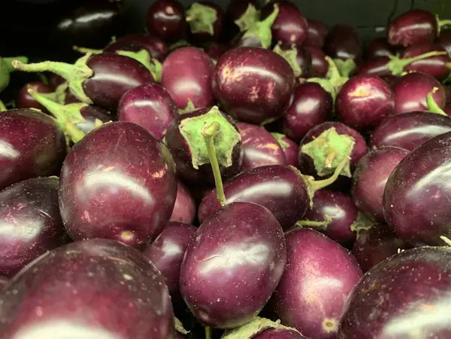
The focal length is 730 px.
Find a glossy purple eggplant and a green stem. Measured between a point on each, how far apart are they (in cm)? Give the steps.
Glossy purple eggplant: at (118, 184), depth ≈ 34.9 cm
Green stem: at (213, 159), depth ≈ 36.9 cm
Offset in the image plane ≈ 4.7 cm
Depth offset = 36.9 − 34.9 = 2.0 cm
Distance = √(offset in the image plane² + depth offset²) = √(4.7² + 2.0²) = 5.1 cm
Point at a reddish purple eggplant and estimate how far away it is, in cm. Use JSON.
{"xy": [97, 77], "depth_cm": 49.6}
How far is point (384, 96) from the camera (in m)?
0.51
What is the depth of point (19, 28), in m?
0.62
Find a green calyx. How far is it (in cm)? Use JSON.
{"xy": [65, 72], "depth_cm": 48.9}
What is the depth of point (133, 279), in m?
0.31
